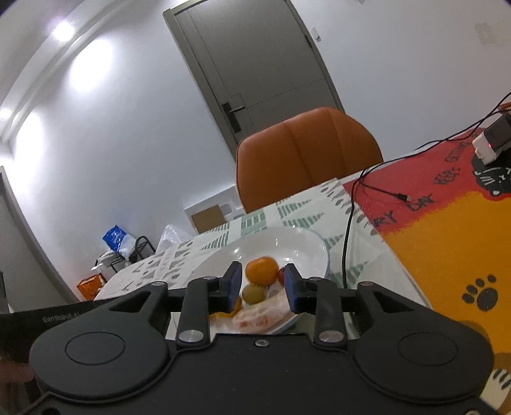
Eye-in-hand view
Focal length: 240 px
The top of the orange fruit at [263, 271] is 0.046 m above the table.
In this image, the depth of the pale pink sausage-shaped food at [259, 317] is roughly 0.223 m.
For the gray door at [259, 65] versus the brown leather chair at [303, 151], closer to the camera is the brown leather chair.
